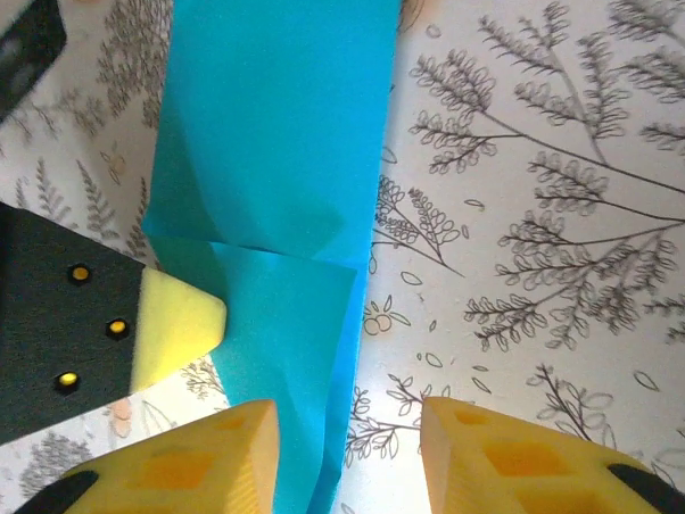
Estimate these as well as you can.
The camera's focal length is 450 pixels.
<question>For the spot at pixel column 3, row 391 and the spot at pixel column 104, row 226, which is farther from the camera? Reply in plain English.</question>
<answer>The spot at pixel column 104, row 226 is deeper.</answer>
<question>If I'm looking through this camera, how far away is the spot at pixel column 414, row 137? (Unit: metres) Reply in plain English.</question>
<answer>About 0.128 metres from the camera.</answer>
<question>What is the depth value of the spot at pixel column 129, row 389? (Unit: metres) Reply in plain English.</question>
<answer>Approximately 0.120 metres.</answer>
<question>Give me the range from the camera to the spot at pixel column 287, row 141. (Unit: metres) Reply in plain English.</question>
<answer>Estimated at 0.143 metres.</answer>
